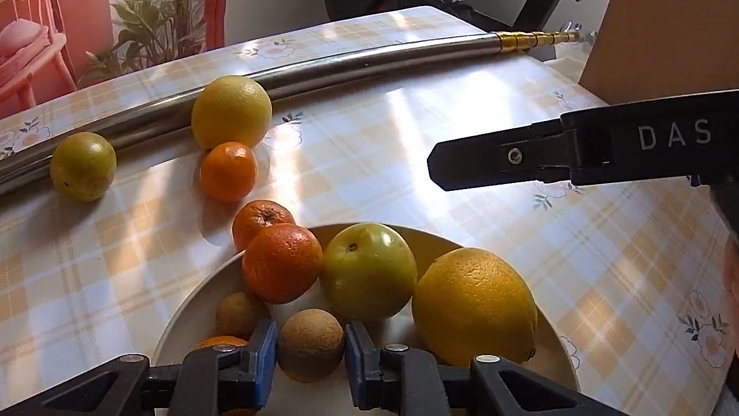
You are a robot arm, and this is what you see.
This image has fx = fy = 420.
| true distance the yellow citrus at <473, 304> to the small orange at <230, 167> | 159 millimeters |
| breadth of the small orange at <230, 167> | 35 millimeters |
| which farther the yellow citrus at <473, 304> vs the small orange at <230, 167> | the small orange |
